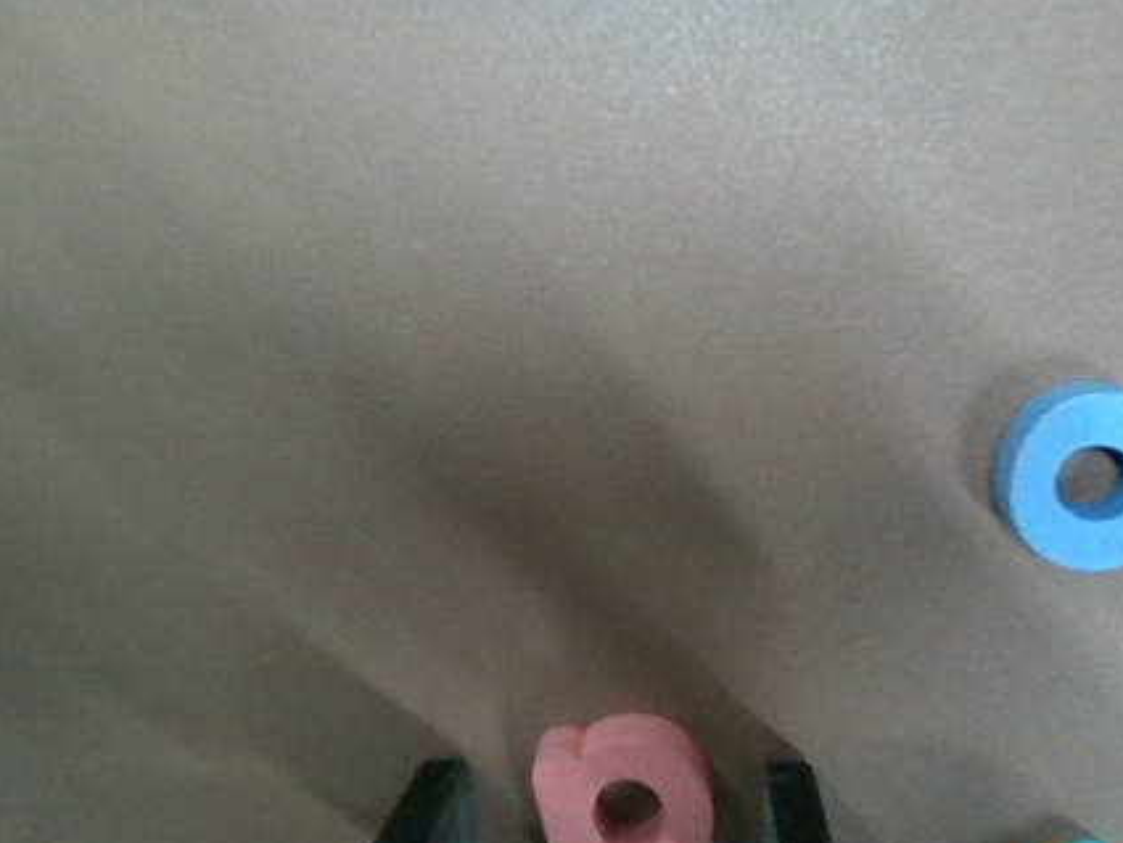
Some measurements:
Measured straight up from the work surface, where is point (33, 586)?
0.000 metres
